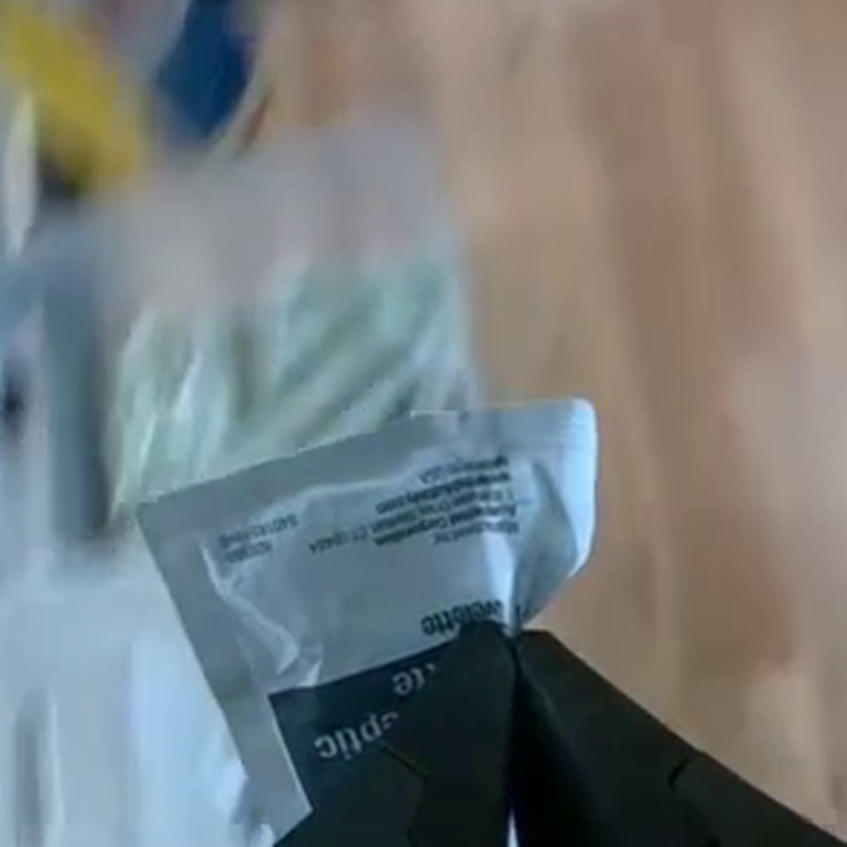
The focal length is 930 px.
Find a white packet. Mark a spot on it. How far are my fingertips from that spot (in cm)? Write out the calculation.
Where the fingertips would meet: at (526, 684), depth ≈ 11.0 cm
White packet: at (406, 532), depth ≈ 10.2 cm
Forward = object depth − fingertip depth = 10.2 − 11.0 = -0.8 cm
Right of the fingertips ≈ -1.4 cm
Down from the fingertips ≈ -1.8 cm
Total distance = √(forward² + right² + down²) = √((-0.8)² + (-1.4)² + (-1.8)²) = 2.4 cm
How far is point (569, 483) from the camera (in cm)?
10.5
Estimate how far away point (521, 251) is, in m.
0.377
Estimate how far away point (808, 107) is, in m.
0.350
